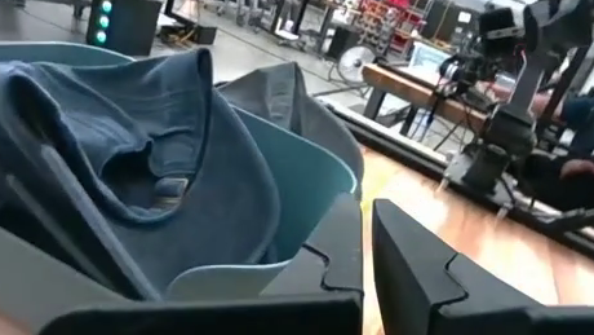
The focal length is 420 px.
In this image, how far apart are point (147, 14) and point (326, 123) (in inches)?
148.42

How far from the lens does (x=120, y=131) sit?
0.312 metres

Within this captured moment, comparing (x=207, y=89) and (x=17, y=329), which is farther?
(x=207, y=89)

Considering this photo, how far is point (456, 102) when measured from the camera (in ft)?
5.630

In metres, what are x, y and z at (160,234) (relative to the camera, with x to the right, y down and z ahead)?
(-0.089, 0.044, 0.289)

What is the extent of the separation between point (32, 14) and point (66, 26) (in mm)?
272

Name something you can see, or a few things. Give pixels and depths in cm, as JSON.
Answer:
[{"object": "table", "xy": [523, 239], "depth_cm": 63.3}]

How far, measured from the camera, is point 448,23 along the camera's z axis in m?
4.289

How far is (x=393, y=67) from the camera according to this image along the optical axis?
1.908 m

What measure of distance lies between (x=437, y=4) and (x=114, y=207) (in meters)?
4.676

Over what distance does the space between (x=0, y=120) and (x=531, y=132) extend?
0.691 metres

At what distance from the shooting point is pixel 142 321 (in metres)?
0.037

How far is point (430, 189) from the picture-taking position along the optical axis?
0.700 metres

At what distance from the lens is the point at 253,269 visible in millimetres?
200

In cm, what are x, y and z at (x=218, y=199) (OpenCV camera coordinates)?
(-5.9, 2.4, 33.1)

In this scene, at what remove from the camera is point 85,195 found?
0.217m

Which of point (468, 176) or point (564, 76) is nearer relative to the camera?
point (468, 176)

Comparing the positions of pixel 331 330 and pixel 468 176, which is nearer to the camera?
pixel 331 330
